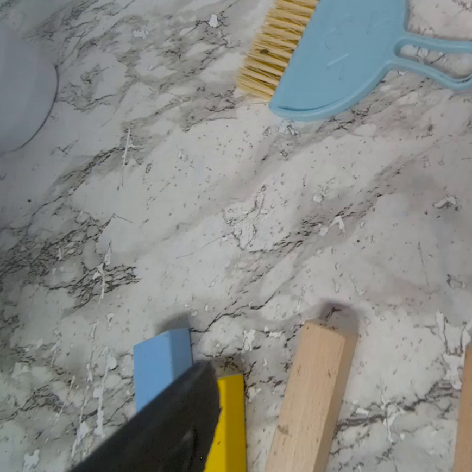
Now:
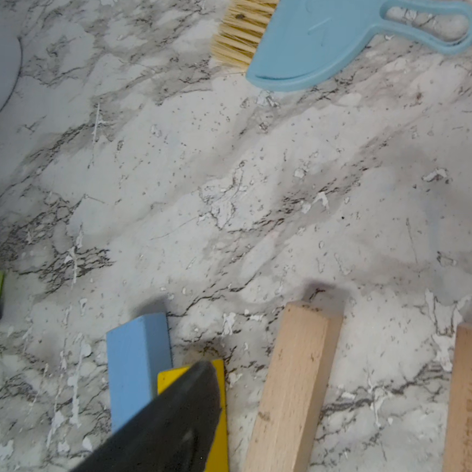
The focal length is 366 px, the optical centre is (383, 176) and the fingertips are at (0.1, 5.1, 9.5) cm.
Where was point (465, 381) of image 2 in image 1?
out of view
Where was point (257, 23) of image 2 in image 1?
[280, 58]
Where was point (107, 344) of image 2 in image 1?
[133, 357]
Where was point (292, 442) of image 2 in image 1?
[309, 455]
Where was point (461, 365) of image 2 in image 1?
[470, 383]
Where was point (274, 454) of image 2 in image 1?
[292, 467]
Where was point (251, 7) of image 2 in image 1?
[274, 43]
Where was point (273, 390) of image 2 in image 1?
[291, 405]
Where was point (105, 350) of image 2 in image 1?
[130, 363]
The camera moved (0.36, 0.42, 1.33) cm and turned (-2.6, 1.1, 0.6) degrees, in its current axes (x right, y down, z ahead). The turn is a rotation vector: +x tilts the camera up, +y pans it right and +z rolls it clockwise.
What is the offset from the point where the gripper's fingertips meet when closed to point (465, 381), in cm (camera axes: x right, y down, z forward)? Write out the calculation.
In image 1: out of view, so can't triangulate
Depth ~ 14.0 cm
Right of the camera ~ 3.1 cm
Down from the camera ~ 7.3 cm
Offset = (right, down, depth) - fingertips = (3.1, 7.3, 14.0) - (0.1, 5.1, 9.5) = (3.0, 2.2, 4.5) cm
Between the fingers? no
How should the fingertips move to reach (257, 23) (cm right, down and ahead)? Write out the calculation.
In image 1: (280, 58)
Lens distortion: small, but non-square pixels can throw off triangulation
Depth ~ 22.6 cm
Right of the camera ~ -7.8 cm
Down from the camera ~ -8.8 cm
Offset = (right, down, depth) - fingertips = (-7.8, -8.8, 22.6) - (0.1, 5.1, 9.5) = (-7.9, -13.9, 13.1) cm
Between the fingers? no
